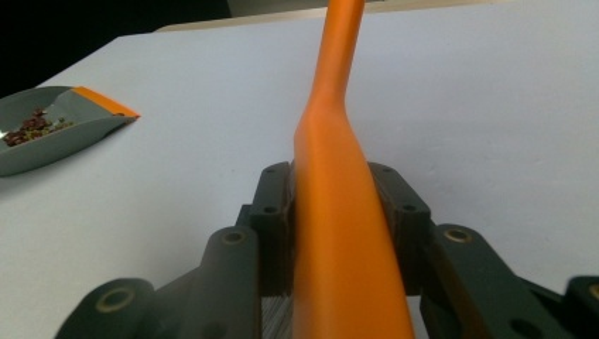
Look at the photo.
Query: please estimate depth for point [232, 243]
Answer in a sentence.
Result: The range from the camera to point [232, 243] is 6.9 centimeters.
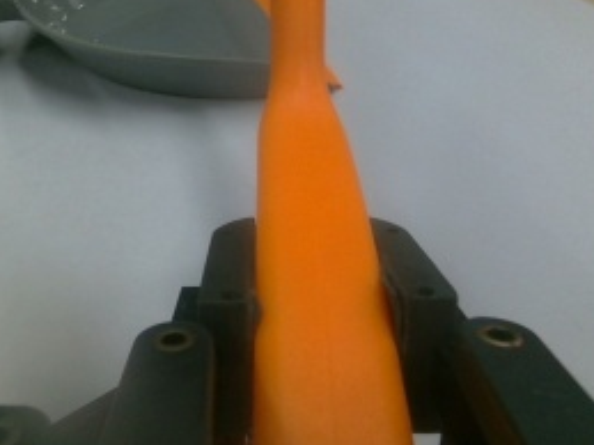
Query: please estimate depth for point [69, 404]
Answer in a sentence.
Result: The range from the camera to point [69, 404] is 13.5 centimeters.
